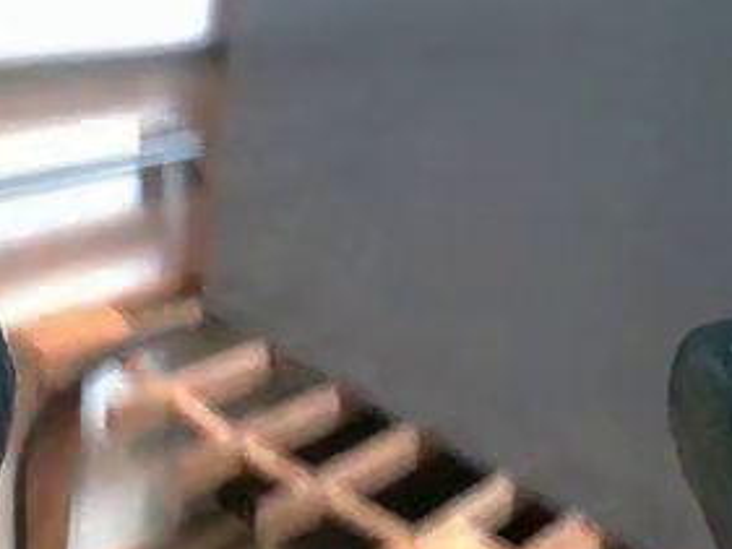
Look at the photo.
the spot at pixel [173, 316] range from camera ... 50.6 cm
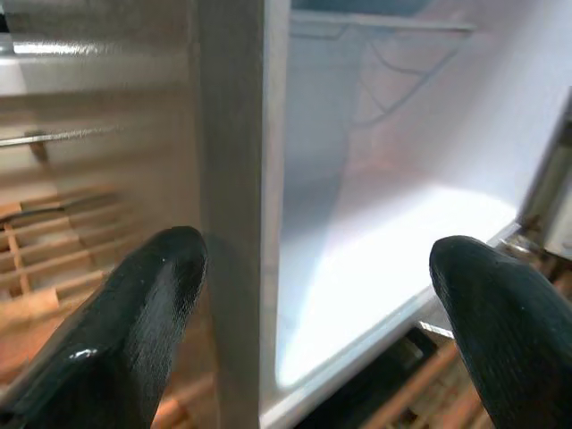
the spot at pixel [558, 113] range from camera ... 35.8 cm
